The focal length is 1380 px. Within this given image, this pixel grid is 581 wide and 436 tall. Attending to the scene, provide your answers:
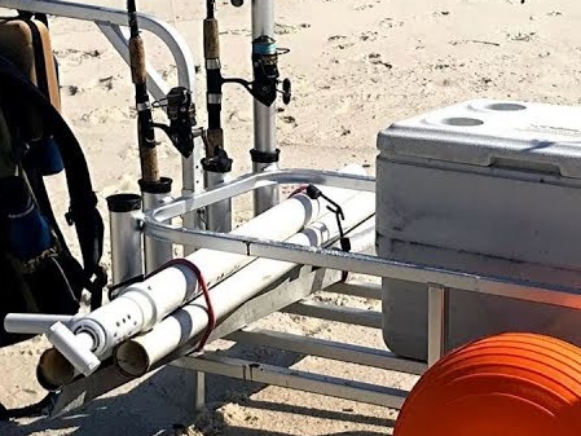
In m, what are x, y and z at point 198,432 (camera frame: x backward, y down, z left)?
(-4.44, 0.68, 0.29)

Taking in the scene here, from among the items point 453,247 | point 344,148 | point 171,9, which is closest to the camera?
point 453,247

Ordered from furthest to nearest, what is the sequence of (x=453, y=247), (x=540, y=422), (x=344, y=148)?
(x=344, y=148) > (x=453, y=247) > (x=540, y=422)

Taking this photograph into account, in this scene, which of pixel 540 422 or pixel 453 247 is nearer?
pixel 540 422

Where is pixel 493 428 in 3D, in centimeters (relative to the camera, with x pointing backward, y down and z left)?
(-310, 48, -46)

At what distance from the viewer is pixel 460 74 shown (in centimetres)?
853

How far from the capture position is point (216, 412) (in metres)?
4.56

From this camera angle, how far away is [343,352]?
4039mm

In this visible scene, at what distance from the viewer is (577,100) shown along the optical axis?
7883 millimetres

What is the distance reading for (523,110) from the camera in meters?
3.84

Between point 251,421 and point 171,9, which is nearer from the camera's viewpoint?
point 251,421

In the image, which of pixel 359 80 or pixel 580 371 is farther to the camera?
pixel 359 80

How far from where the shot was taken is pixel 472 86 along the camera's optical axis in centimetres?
829

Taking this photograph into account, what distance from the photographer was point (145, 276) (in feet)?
13.5

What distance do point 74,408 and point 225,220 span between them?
788 millimetres

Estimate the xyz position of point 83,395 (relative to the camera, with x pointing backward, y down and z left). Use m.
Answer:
(-4.02, 0.50, 0.58)

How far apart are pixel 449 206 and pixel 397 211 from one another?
0.16m

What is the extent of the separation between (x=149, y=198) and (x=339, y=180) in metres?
0.63

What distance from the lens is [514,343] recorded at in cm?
319

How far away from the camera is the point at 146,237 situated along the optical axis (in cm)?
418

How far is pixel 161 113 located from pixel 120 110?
0.53 metres

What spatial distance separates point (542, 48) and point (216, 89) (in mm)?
4828

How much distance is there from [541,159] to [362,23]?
6.72 meters
